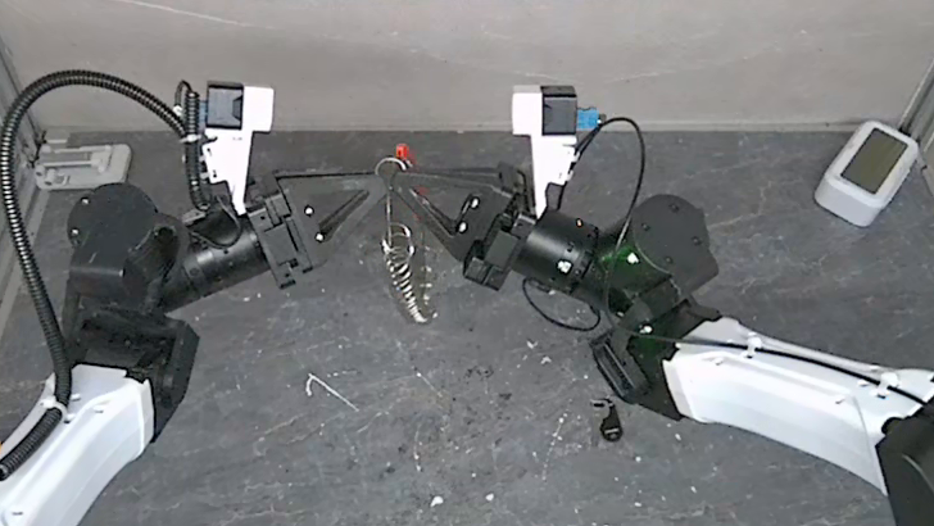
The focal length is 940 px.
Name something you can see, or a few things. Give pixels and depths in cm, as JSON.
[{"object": "white digital timer device", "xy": [858, 184], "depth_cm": 113.0}, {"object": "small silver metal pin", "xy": [312, 377], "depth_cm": 100.2}]
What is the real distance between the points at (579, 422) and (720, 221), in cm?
33.8
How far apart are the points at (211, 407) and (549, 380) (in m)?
0.359
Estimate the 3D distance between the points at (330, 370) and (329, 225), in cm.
33.8
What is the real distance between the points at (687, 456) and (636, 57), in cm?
50.2
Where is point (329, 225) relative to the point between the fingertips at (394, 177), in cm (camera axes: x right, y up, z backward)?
-5.1, -3.6, -1.9
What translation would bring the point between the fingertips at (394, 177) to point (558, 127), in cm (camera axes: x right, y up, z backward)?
11.8, 3.4, 3.1
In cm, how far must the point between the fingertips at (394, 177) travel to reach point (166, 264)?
17.6
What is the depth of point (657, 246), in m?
0.625
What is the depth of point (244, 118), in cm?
65.6
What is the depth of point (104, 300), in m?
0.610
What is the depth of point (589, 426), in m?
0.967
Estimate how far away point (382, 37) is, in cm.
116.0
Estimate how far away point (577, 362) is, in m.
1.016
